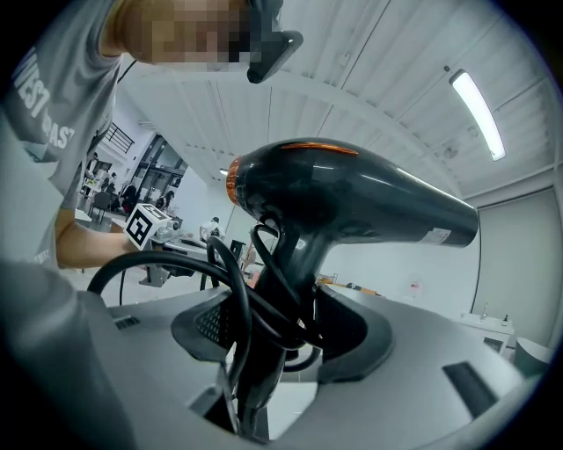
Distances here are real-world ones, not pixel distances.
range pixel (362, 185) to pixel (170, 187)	6.8m.
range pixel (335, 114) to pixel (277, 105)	0.7m.
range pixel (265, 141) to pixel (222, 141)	1.0m.
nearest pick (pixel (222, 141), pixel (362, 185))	Pixel (362, 185).
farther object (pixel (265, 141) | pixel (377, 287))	Pixel (377, 287).
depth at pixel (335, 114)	1.3m.
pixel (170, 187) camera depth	4.5m.
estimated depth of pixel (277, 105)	1.4m.
